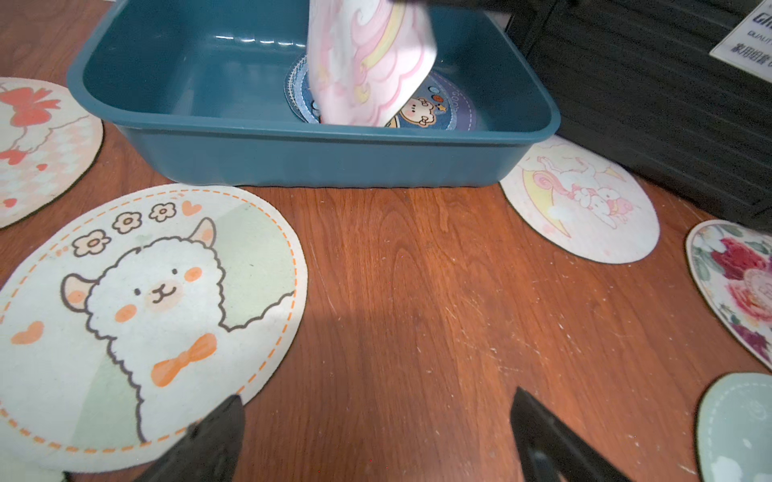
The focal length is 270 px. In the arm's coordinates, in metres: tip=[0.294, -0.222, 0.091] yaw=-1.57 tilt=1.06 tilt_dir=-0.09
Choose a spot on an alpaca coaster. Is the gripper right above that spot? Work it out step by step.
Alpaca coaster: pixel (159, 300)
Going straight down, the gripper lands at: (360, 415)
Error right in the picture ≈ -0.131 m
Error up in the picture ≈ 0.059 m
Picture right, in the arm's axes = (cos(yaw), sin(yaw)) = (cos(-1.57), sin(-1.57)) = (0.001, -1.000)
Picture up, in the arm's axes = (-sin(yaw), cos(yaw)) = (1.000, 0.001)
Move = error right · picture right + error up · picture up = -0.131 · (0.001, -1.000) + 0.059 · (1.000, 0.001) = (0.059, 0.131) m
Target = tip + move = (0.294, -0.222) + (0.059, 0.131) = (0.353, -0.091) m
Distance to move = √(0.059² + 0.131²) = 0.144 m
Lined up (within 0.02 m)? 0.144 ≥ 0.02, so no
